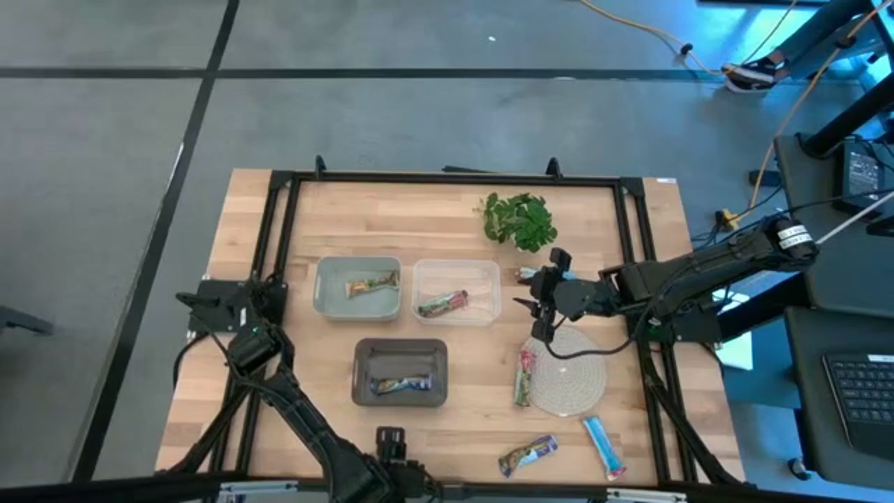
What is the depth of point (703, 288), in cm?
84.5
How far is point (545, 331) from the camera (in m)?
0.829
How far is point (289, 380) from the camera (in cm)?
65.3
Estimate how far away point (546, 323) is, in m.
0.831
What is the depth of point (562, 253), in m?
0.863
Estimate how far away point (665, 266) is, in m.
0.733
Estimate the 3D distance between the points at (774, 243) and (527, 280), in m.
0.421
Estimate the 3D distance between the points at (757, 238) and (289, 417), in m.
0.758
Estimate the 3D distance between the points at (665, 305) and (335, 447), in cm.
68.0
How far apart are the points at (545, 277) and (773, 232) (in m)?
0.373
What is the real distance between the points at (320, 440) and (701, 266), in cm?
65.1
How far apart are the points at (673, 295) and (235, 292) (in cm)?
89.6
